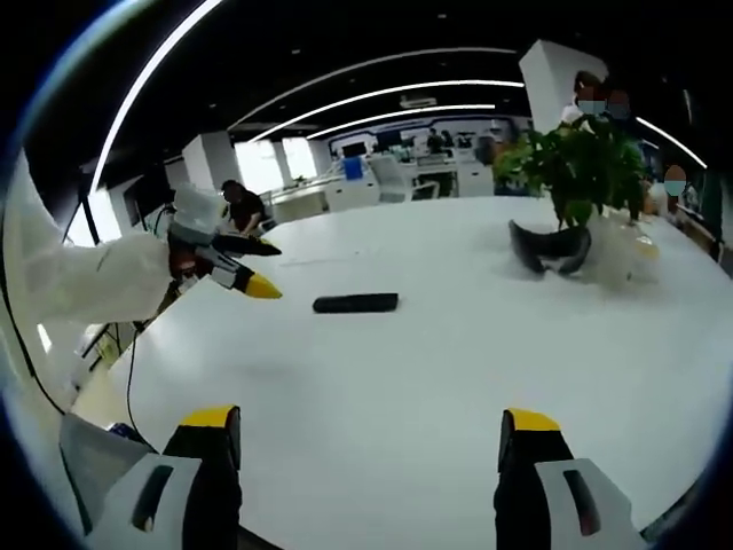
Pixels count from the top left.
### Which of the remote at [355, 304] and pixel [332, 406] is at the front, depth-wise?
pixel [332, 406]

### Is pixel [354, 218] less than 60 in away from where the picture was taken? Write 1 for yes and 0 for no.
1

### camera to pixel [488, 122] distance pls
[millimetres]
3730 mm

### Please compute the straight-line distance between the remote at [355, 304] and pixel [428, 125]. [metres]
5.547 m

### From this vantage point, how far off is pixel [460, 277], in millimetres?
416 mm

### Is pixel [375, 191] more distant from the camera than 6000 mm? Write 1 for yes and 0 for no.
0

